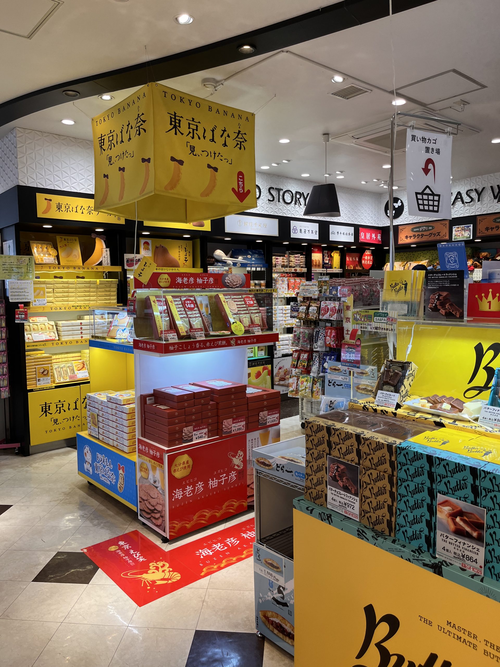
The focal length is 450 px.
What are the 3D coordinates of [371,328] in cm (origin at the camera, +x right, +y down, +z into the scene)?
(63, -2, 236)

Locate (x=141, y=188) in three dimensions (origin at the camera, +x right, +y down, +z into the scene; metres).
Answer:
(-0.73, -0.98, 3.09)

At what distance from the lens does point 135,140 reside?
314 cm

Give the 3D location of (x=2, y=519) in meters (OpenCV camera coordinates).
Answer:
(-2.02, 1.52, 3.71)

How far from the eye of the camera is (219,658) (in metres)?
2.21

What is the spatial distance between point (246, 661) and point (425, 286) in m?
1.98

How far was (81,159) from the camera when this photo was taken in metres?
5.64

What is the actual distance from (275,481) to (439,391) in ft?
2.91

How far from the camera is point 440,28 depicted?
3.36m

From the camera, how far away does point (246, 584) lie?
2832 mm

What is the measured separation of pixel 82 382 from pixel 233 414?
2808mm

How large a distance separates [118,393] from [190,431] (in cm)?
105

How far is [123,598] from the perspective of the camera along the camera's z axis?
2693 millimetres

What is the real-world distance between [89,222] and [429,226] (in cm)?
616

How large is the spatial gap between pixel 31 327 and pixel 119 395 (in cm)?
213

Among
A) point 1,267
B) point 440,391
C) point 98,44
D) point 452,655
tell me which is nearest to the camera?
point 452,655

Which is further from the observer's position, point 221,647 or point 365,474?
point 221,647

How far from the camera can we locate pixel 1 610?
8.57ft

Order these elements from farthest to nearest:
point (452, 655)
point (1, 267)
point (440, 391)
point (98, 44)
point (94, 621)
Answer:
point (1, 267), point (98, 44), point (94, 621), point (440, 391), point (452, 655)

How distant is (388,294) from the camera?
87.5 inches

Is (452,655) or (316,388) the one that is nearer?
(452,655)

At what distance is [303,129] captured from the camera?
556cm

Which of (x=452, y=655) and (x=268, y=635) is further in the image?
(x=268, y=635)
